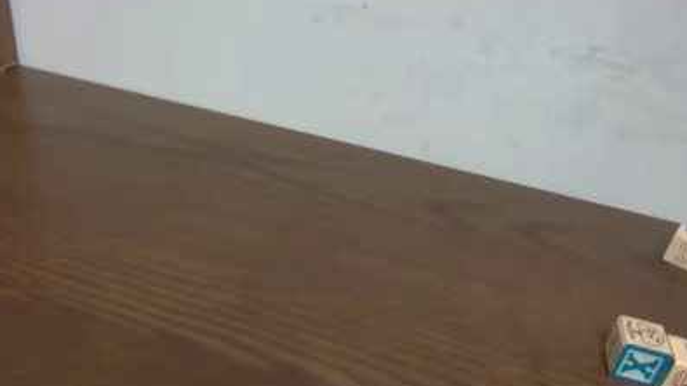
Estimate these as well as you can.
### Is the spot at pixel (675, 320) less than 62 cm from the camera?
Yes.

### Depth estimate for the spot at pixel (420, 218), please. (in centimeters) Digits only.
50.9

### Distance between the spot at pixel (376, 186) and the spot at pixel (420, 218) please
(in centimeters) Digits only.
6.3

